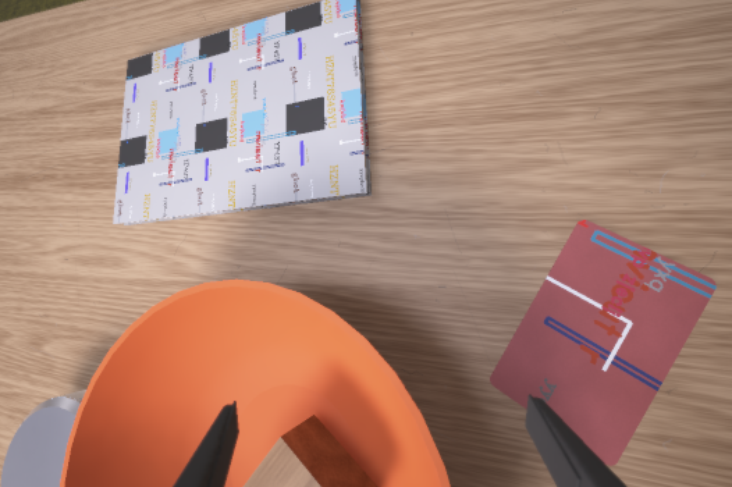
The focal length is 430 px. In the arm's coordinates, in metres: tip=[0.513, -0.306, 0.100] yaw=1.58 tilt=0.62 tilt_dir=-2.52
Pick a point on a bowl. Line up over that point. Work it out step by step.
Bowl: at (273, 394)
Going straight down, the gripper lands at: (444, 352)
Gap right in the image ≈ -0.090 m
Gap up in the image ≈ -0.024 m
Image right, in the arm's axes = (cos(yaw), sin(yaw)) = (cos(1.58), sin(1.58)) = (-0.009, 1.000)
Image up, in the arm's axes = (-sin(yaw), cos(yaw)) = (-1.000, -0.009)
Move = gap right × image right + gap up × image up = -0.090 × (-0.009, 1.000) + (-0.024) × (-1.000, -0.009) = (0.025, -0.090) m
Target = tip + move = (0.513, -0.306) + (0.025, -0.090) = (0.538, -0.396) m
Length of the move = √(0.025² + (-0.090)²) = 0.093 m
Lined up already (within 0.02 m)? 0.093 ≥ 0.02, so no
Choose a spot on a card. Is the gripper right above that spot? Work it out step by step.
Card: at (603, 336)
Going straight down, the gripper lands at: (444, 352)
Gap right in the image ≈ 0.067 m
Gap up in the image ≈ 0.009 m
Image right, in the arm's axes = (cos(yaw), sin(yaw)) = (cos(1.58), sin(1.58)) = (-0.009, 1.000)
Image up, in the arm's axes = (-sin(yaw), cos(yaw)) = (-1.000, -0.009)
Move = gap right × image right + gap up × image up = 0.067 × (-0.009, 1.000) + 0.009 × (-1.000, -0.009) = (-0.010, 0.067) m
Target = tip + move = (0.513, -0.306) + (-0.010, 0.067) = (0.503, -0.239) m
Length of the move = √((-0.010)² + 0.067²) = 0.068 m
Lined up (within 0.02 m)? 0.068 ≥ 0.02, so no
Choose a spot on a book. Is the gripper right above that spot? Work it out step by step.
Book: at (248, 118)
Going straight down, the gripper lands at: (444, 352)
Gap right in the image ≈ -0.109 m
Gap up in the image ≈ 0.133 m
Image right, in the arm's axes = (cos(yaw), sin(yaw)) = (cos(1.58), sin(1.58)) = (-0.009, 1.000)
Image up, in the arm's axes = (-sin(yaw), cos(yaw)) = (-1.000, -0.009)
Move = gap right × image right + gap up × image up = -0.109 × (-0.009, 1.000) + 0.133 × (-1.000, -0.009) = (-0.132, -0.110) m
Target = tip + move = (0.513, -0.306) + (-0.132, -0.110) = (0.381, -0.416) m
Length of the move = √((-0.132)² + (-0.110)²) = 0.172 m
Lined up (within 0.02 m)? 0.172 ≥ 0.02, so no
